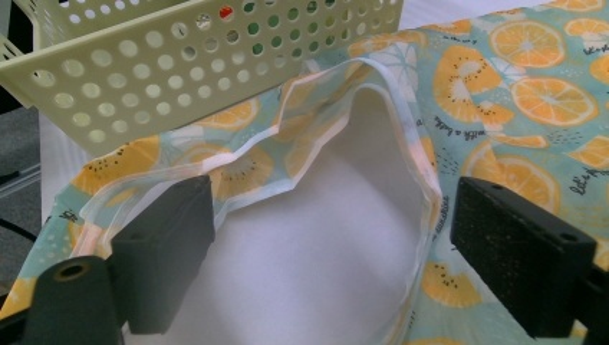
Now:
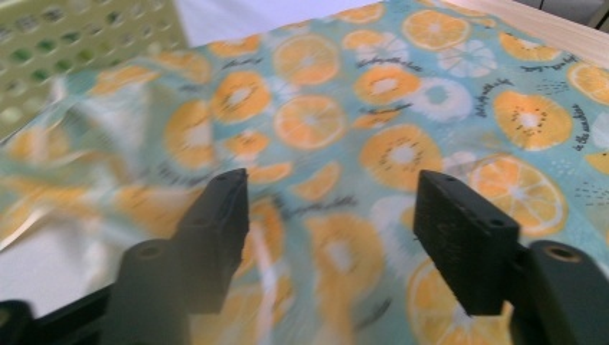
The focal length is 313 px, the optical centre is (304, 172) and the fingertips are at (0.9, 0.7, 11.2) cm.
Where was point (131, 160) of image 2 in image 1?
[411, 110]
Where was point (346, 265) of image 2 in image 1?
out of view
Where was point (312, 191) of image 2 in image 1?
[591, 160]
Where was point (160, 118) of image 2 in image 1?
[425, 76]
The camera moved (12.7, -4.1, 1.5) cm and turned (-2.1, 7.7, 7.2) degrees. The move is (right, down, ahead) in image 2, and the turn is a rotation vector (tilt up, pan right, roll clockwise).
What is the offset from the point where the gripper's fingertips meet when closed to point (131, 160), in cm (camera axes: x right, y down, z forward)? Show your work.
Match in image 1: (411, 110)
Lens distortion: small
With the camera's turn undone = (411, 110) rotated by (2.1, -7.7, -7.2) degrees = (358, 90)
Disparity in x = 358 - 131 = 227 px
Pixels from centre = 358 - 304 = 54 px
Depth = (focal length * move right - pixels from centre * move ahead) / disparity = (313 * 12.7 - 54 * 1.5) / 227 = (3975.1 - 81) / 227 = 3894.1 / 227 = 17.2 cm
Right of the camera = (x - centre x) * depth / focal length = (131 - 304) * 17.2 / 313 = -9.5 cm
Down from the camera = (y - centre y) * depth / focal length = (160 - 172) * 17.2 / 313 = -0.7 cm
From the fingertips = (right, down, depth) - fingertips = (-9.5, -0.7, 17.2) - (0.9, 0.7, 11.2) = (-10.4, -1.4, 6.0) cm
Between the fingers? no
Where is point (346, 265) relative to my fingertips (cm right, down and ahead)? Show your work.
Match in image 1: out of view, so can't triangulate
Estimated depth ≈ 15.0 cm
Right of the camera = (x - centre x) * depth / focal length = (346 - 304) * 15.0 / 313 = 2.0 cm
Down from the camera = (y - centre y) * depth / focal length = (265 - 172) * 15.0 / 313 = 4.5 cm
From the fingertips = (right, down, depth) - fingertips = (2.0, 4.5, 15.0) - (0.9, 0.7, 11.2) = (1.1, 3.8, 3.8) cm
Between the fingers? no
